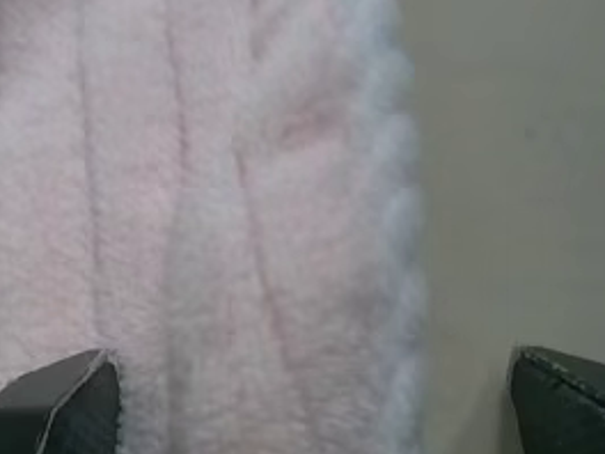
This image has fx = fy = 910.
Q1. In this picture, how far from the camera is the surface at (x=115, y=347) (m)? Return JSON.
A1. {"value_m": 0.099}

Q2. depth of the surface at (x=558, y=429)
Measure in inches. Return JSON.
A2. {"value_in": 3.5}

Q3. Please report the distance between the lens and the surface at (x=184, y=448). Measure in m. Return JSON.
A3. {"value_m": 0.092}

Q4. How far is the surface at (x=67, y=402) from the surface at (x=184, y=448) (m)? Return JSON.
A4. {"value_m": 0.017}

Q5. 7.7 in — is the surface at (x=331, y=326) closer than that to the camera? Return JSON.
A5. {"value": true}

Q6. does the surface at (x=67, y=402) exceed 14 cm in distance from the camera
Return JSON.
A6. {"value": false}

